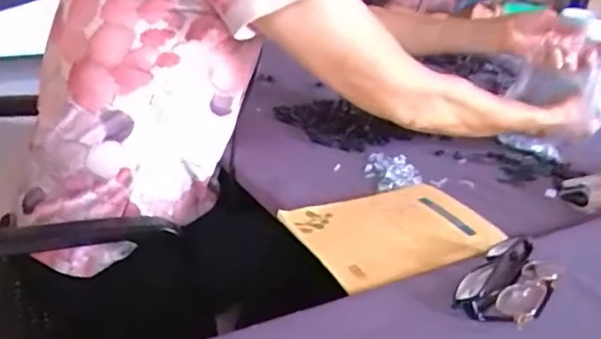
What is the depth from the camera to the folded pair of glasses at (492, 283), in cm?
52.2
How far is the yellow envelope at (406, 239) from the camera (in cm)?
60.3
